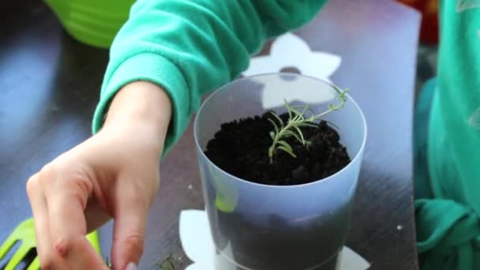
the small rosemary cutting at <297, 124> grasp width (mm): 33
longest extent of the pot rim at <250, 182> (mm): 121
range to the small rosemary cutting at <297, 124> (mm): 602
